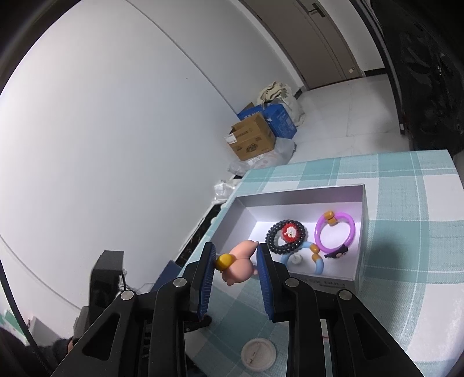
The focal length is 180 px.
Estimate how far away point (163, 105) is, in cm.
90.1
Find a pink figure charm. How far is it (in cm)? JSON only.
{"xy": [242, 262], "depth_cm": 10.8}
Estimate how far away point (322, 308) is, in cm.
6.0
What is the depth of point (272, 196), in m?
0.223
